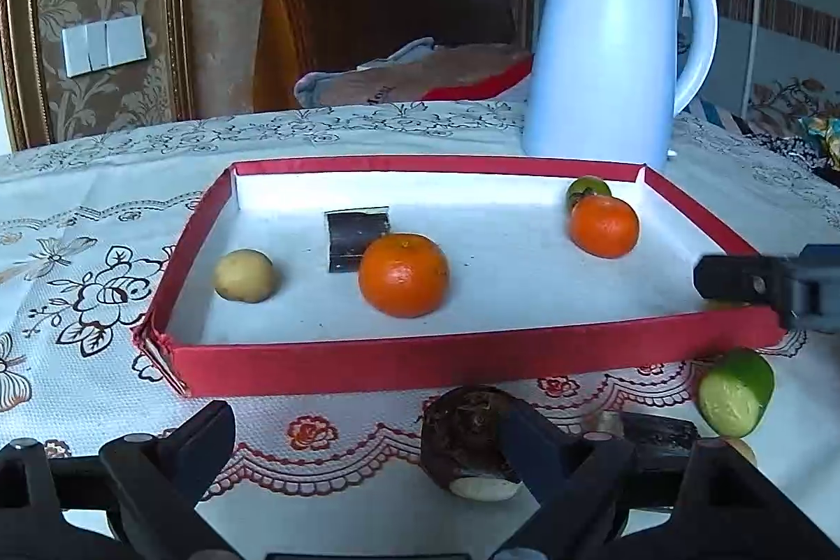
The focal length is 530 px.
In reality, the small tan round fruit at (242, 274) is 3 cm wide.
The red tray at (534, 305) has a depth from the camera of 26 cm.
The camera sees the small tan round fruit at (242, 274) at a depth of 24 cm.
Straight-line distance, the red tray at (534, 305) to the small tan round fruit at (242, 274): 15 cm.
